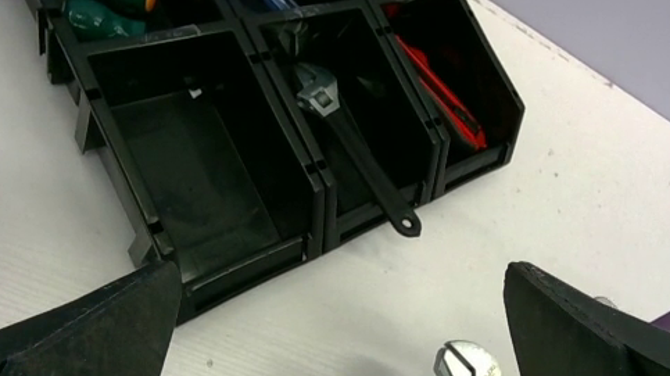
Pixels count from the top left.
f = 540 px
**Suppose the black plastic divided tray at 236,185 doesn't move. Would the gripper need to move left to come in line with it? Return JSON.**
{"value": true}

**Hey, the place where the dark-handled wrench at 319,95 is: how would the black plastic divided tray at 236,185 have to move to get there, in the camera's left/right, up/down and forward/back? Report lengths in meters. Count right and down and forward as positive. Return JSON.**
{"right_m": 0.062, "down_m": -0.079, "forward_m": 0.040}

